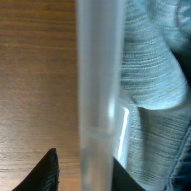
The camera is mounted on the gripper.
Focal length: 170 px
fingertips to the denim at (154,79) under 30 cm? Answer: Yes.
